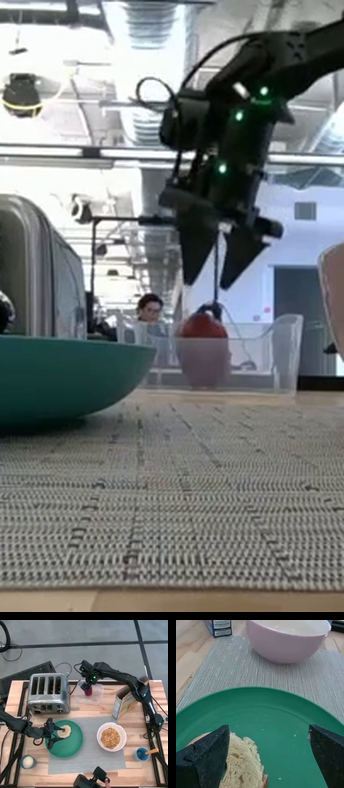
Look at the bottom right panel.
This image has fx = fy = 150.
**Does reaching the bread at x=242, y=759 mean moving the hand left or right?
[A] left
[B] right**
A

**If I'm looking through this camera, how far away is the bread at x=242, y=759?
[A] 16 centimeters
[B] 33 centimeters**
A

